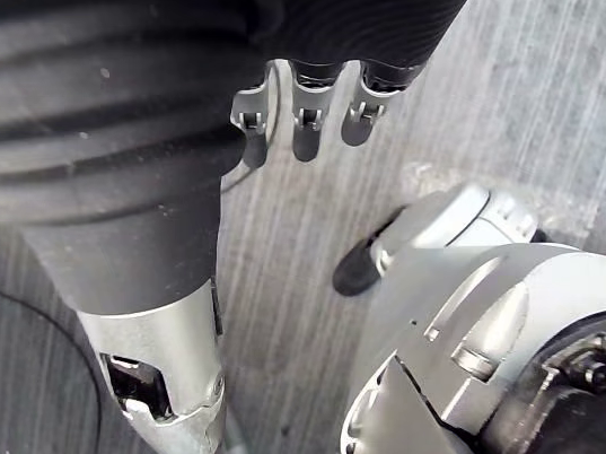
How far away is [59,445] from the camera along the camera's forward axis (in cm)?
75.0

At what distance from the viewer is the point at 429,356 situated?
122 millimetres

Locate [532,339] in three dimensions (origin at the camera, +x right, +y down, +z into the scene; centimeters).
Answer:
(5.8, 2.9, 9.2)

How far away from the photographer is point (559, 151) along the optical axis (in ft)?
1.761

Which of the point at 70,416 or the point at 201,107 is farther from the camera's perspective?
the point at 70,416

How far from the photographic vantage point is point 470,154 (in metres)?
0.559

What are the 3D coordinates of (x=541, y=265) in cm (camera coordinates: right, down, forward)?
(6.5, 1.1, 10.1)

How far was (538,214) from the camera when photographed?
54.5 cm

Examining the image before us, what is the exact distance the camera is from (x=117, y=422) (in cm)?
71.2

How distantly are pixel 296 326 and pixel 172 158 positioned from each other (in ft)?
2.001

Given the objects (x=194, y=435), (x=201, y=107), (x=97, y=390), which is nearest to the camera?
(x=201, y=107)

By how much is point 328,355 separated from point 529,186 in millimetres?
418

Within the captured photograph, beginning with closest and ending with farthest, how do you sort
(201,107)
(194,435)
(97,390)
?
(201,107) < (194,435) < (97,390)

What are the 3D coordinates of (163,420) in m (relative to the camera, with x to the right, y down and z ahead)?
(-0.028, 0.039, 0.066)

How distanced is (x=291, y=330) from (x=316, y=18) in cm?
60.4

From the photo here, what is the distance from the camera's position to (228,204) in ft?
2.126

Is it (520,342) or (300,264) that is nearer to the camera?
(520,342)

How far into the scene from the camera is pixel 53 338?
2.379 ft

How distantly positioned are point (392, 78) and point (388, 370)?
118 mm

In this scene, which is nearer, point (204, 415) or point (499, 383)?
point (204, 415)

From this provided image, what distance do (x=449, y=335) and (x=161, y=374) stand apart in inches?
3.70

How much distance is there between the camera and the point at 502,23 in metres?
0.546

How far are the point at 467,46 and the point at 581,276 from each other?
57.1 centimetres
